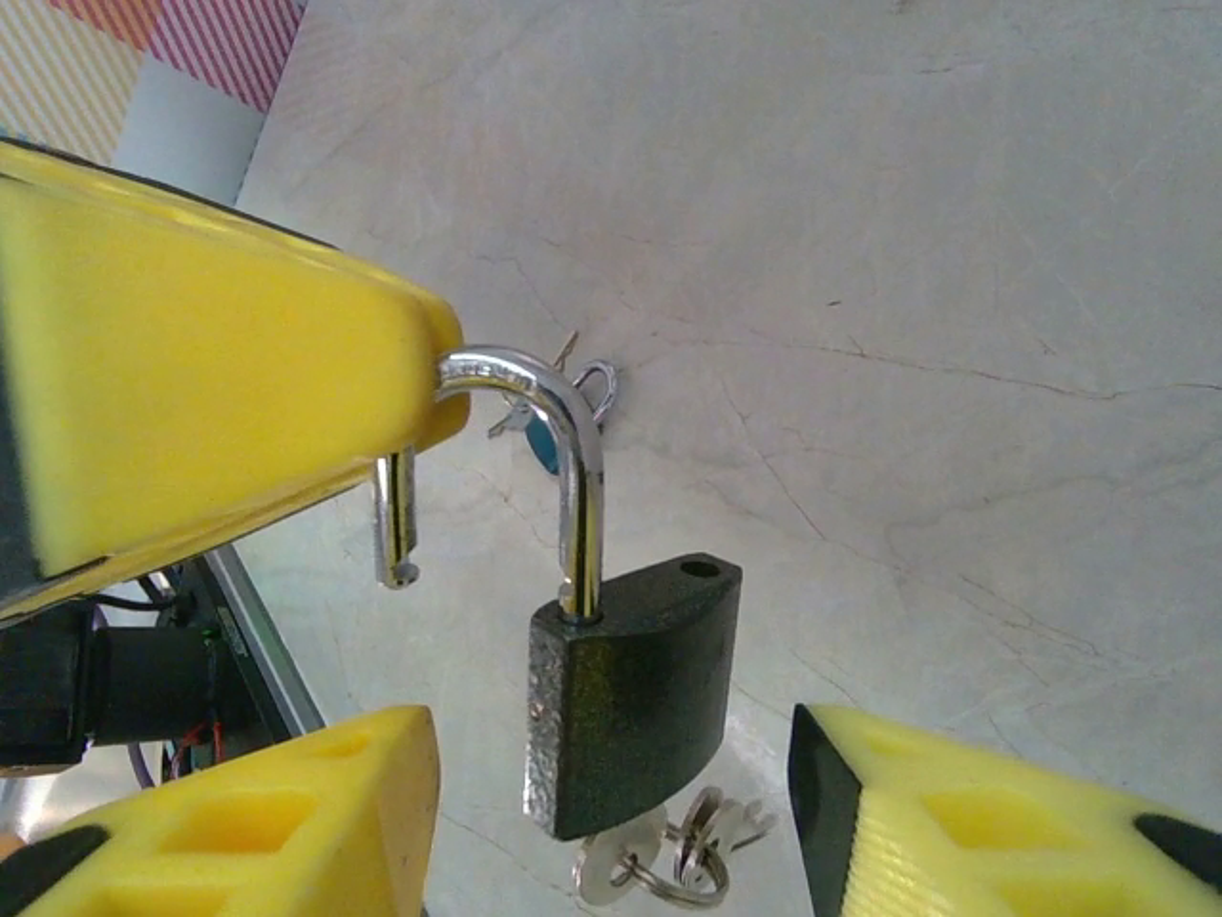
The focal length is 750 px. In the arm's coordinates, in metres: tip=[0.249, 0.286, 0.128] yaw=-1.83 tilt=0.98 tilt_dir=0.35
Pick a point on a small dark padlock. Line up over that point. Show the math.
Small dark padlock: pixel (631, 696)
Spot straight below the gripper: (613, 744)
Gap right in the image ≈ 0.006 m
Gap up in the image ≈ 0.006 m
Image right, in the arm's axes = (cos(yaw), sin(yaw)) = (cos(-1.83), sin(-1.83)) = (-0.256, -0.967)
Image up, in the arm's axes = (-sin(yaw), cos(yaw)) = (0.967, -0.256)
Move = gap right × image right + gap up × image up = 0.006 × (-0.256, -0.967) + 0.006 × (0.967, -0.256) = (0.004, -0.007) m
Target = tip + move = (0.249, 0.286) + (0.004, -0.007) = (0.253, 0.279) m
Distance to move = √(0.004² + (-0.007)²) = 0.008 m
Already lined up (within 0.02 m)? 0.008 < 0.02, so yes
